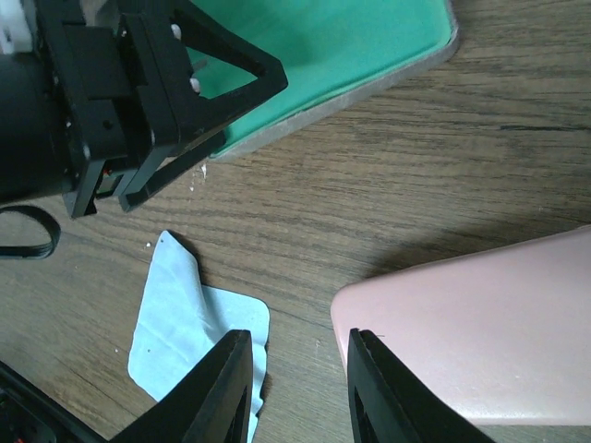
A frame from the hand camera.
camera to point <45, 206> distance pls around 37.9 cm
Looking at this photo, what's the depth of point <572, 129>? around 15.6 cm
Camera distance of point <587, 336>? around 13.0 cm
